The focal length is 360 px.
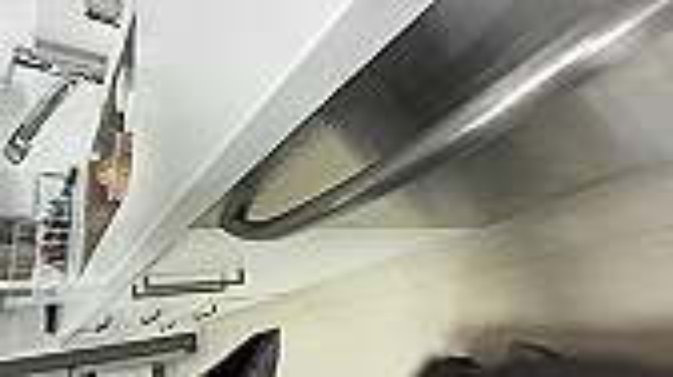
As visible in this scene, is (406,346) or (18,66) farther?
(406,346)

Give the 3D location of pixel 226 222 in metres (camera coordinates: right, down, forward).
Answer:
(-0.135, 0.042, 0.445)

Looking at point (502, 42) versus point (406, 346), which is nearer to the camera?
point (502, 42)

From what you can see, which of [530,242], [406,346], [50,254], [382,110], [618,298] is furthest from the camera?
[50,254]

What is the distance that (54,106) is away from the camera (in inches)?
34.81

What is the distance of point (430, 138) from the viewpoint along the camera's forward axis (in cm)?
20.9

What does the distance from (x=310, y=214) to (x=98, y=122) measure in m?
1.06

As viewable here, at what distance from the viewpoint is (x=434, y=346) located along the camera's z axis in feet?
3.56

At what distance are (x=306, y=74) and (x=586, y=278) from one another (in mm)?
874

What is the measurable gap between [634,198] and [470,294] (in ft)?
1.48

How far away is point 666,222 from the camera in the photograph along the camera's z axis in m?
0.71

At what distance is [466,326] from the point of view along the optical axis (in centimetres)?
100.9

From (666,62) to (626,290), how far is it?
0.64 meters

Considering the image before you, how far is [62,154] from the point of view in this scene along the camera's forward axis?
1382mm

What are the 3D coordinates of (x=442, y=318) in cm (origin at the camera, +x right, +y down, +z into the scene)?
(31.7, 38.8, 107.2)

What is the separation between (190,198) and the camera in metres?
0.34

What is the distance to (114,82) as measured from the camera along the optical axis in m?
0.89

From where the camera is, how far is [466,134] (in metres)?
0.20

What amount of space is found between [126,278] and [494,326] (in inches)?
34.32

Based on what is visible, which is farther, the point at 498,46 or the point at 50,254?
the point at 50,254

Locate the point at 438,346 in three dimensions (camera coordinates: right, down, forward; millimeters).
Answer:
(306, 474, 1077)

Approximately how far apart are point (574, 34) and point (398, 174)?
115mm

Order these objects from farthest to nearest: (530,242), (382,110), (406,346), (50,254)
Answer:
(50,254), (406,346), (530,242), (382,110)
